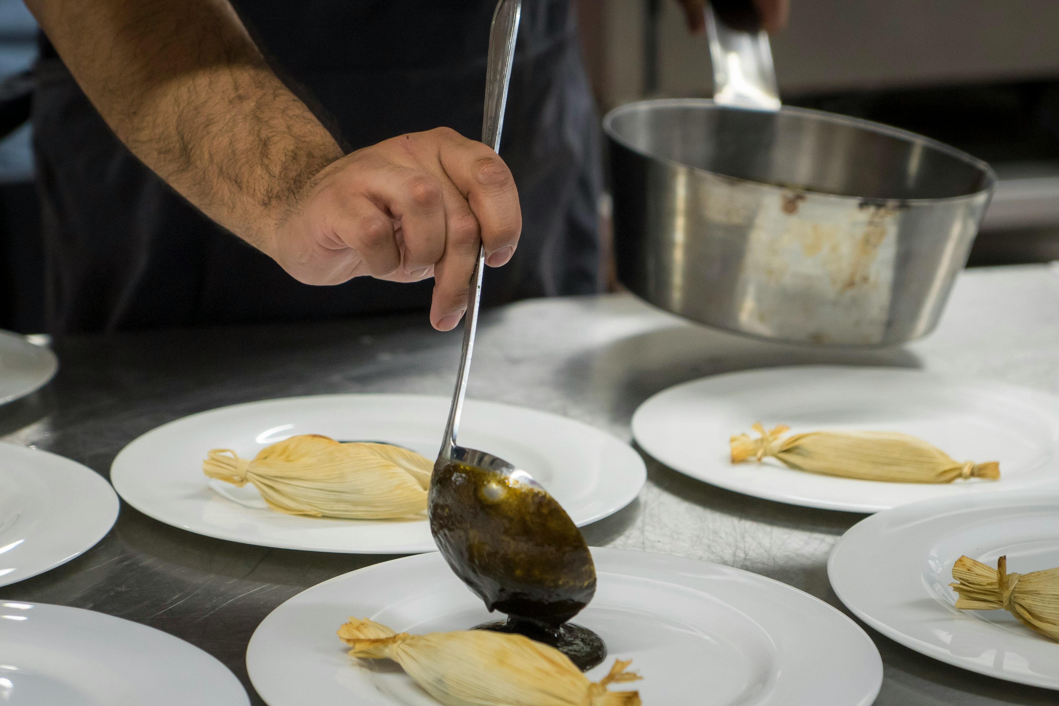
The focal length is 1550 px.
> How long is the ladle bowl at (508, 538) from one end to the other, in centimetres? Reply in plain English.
The length of the ladle bowl at (508, 538) is about 8.1 cm.
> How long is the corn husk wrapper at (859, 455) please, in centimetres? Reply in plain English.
The real-world length of the corn husk wrapper at (859, 455) comes to approximately 13.2 cm.
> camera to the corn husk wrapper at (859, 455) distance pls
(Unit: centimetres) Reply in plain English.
The corn husk wrapper at (859, 455) is at a depth of 75.6 cm.
